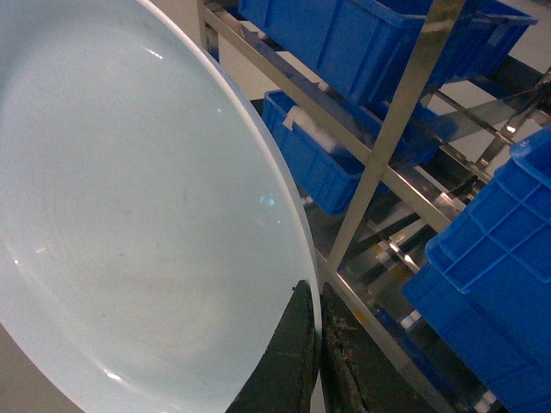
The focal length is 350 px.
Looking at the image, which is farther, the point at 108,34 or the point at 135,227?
the point at 135,227

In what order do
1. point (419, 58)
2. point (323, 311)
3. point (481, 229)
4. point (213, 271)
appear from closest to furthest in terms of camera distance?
point (323, 311) → point (213, 271) → point (481, 229) → point (419, 58)

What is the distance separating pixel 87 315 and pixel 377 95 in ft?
2.110

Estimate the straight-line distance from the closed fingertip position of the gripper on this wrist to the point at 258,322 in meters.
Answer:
0.027

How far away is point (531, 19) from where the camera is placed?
924mm

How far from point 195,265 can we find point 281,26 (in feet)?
2.511

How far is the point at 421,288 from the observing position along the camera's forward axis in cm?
85.7

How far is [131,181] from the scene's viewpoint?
4.83 inches

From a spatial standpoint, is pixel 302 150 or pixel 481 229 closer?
pixel 481 229

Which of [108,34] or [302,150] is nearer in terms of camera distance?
[108,34]

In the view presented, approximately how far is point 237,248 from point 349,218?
0.664 m

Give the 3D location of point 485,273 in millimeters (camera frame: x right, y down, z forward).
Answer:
(218, 62, 368)

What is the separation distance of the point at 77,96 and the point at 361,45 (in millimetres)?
591

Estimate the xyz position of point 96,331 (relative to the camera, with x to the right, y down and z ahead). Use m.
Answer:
(-0.089, 0.056, 0.165)

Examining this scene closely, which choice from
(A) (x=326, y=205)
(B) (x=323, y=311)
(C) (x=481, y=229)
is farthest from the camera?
(A) (x=326, y=205)

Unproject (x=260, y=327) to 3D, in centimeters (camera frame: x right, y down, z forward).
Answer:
(-0.7, 3.8, 11.7)

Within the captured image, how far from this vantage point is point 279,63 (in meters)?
0.747

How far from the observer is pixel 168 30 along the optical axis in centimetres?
8.5

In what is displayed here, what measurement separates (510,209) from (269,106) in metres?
0.847

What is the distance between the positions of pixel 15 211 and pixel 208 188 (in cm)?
10.7

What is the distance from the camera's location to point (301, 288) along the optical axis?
0.088 metres

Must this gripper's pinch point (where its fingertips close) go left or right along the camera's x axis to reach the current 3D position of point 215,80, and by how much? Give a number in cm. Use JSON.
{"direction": "left", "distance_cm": 2.6}

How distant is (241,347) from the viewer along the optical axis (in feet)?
0.416

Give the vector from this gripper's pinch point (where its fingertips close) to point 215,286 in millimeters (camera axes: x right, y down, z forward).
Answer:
(-33, 3, 23)

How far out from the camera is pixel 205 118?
9.7cm

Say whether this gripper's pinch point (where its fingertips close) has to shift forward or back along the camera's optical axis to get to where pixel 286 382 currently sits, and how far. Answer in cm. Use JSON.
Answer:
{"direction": "back", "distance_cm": 3.7}

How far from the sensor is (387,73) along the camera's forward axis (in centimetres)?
63.4
